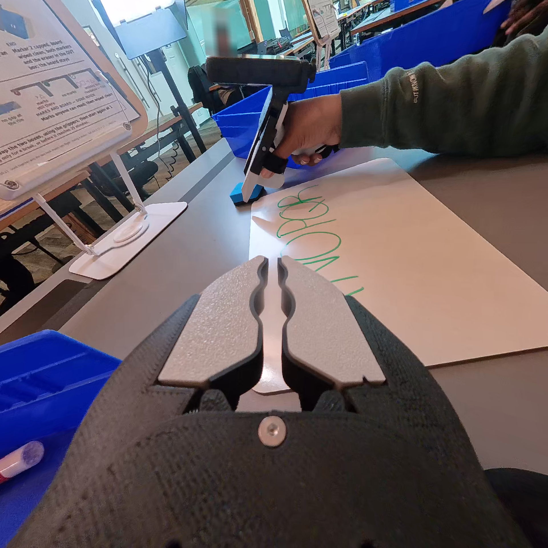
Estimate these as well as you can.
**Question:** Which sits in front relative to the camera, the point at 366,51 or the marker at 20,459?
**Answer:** the marker at 20,459

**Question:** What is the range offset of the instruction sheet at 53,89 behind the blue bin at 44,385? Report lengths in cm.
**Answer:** ~16.5 centimetres

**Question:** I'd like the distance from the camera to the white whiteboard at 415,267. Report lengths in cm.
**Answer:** ~21.1 centimetres

